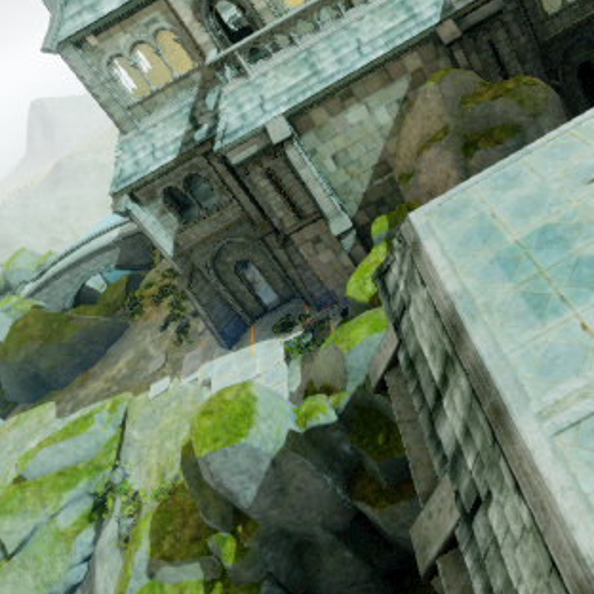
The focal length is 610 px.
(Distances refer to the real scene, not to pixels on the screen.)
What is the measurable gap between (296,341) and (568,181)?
59.9 ft

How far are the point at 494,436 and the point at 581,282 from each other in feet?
7.12

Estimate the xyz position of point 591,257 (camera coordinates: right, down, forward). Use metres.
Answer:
(3.81, -0.50, 7.41)

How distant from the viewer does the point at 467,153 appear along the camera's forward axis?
19.0 m

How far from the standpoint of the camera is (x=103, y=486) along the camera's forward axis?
90.6 feet

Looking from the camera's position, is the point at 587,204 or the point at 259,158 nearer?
the point at 587,204

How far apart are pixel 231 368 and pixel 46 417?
41.0 feet

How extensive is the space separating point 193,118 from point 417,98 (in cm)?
928

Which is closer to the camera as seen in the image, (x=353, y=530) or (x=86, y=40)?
(x=353, y=530)

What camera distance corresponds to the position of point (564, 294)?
7.28 m

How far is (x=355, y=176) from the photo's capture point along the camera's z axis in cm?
2295

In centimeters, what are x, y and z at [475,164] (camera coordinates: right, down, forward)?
(587, -437, 1893)

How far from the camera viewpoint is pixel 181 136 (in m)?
24.1

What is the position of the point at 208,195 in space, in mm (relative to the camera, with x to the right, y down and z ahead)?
(-3950, -4958, 29039)

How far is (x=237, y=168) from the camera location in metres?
23.1

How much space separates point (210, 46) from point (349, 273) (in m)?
10.5

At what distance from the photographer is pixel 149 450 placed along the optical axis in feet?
89.6

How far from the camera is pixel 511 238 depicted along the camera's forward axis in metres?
8.61

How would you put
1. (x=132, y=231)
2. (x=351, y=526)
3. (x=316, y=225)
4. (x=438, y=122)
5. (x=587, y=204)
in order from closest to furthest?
(x=587, y=204) < (x=351, y=526) < (x=438, y=122) < (x=316, y=225) < (x=132, y=231)

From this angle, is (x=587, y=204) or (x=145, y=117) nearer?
(x=587, y=204)

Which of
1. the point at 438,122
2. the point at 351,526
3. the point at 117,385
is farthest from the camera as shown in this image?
the point at 117,385

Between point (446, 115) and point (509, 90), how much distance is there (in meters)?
2.20

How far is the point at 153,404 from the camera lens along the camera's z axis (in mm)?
29440
